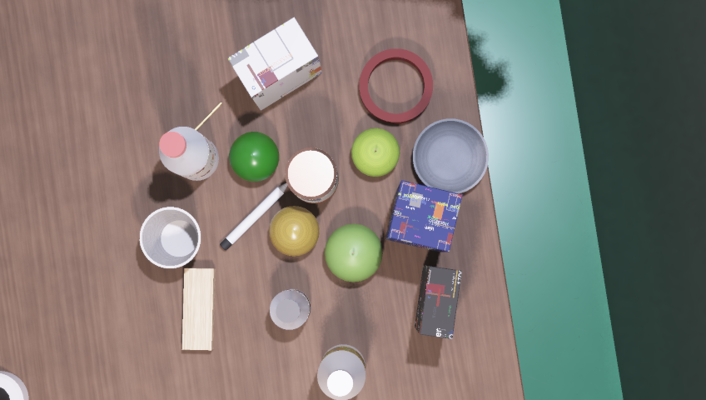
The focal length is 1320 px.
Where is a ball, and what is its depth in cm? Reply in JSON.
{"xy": [254, 157], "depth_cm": 172.1}
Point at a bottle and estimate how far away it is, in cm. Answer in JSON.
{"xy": [341, 372], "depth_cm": 154.4}
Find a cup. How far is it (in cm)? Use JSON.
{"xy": [170, 237], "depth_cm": 178.0}
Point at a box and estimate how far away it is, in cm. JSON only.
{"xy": [424, 217], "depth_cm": 158.2}
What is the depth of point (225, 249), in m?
1.772
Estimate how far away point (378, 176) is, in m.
1.754
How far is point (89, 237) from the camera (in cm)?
178.5
